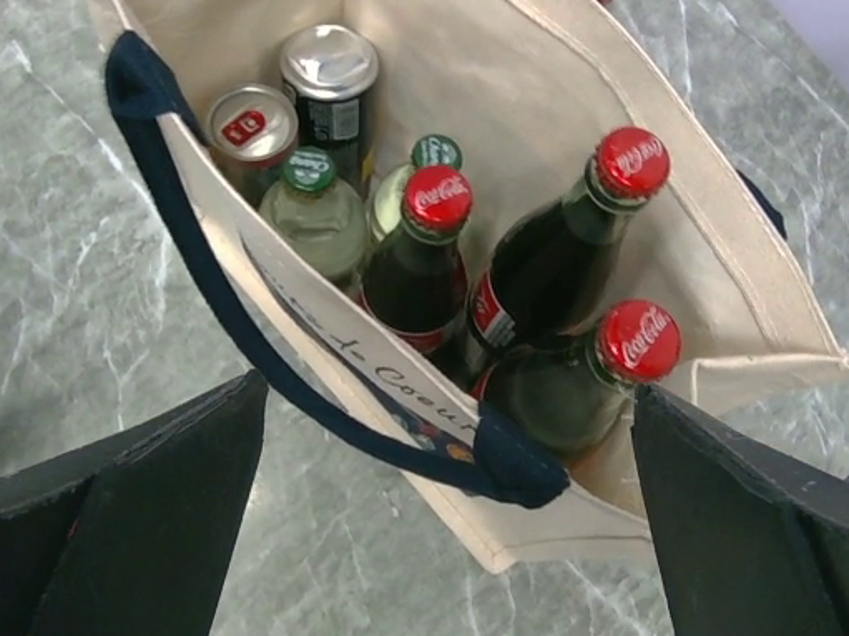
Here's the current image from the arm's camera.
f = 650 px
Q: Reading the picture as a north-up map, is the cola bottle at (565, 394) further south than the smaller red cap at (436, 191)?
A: yes
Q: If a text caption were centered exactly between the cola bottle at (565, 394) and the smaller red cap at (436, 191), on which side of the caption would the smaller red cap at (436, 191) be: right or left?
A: left
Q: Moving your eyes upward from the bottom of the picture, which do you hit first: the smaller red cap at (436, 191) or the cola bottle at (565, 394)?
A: the cola bottle
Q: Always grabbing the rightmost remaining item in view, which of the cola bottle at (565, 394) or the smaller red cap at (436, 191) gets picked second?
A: the smaller red cap
